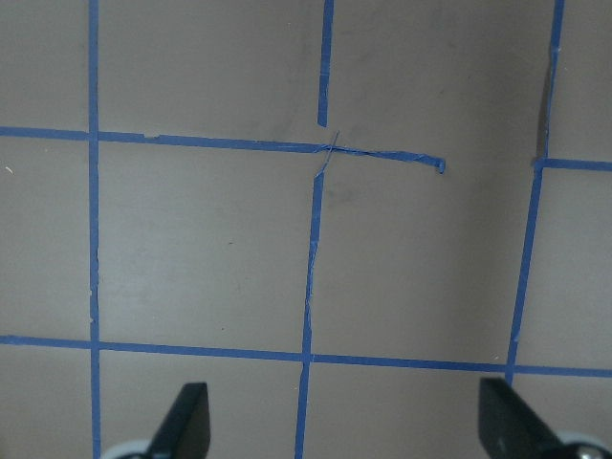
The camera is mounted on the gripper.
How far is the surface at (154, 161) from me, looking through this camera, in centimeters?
about 47 cm
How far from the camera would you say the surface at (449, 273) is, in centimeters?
about 49 cm
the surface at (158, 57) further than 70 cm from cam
no
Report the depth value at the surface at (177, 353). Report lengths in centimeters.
about 51 cm
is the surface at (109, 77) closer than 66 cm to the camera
yes
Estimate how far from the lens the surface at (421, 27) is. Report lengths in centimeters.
about 45 cm
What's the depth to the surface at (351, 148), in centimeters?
about 47 cm
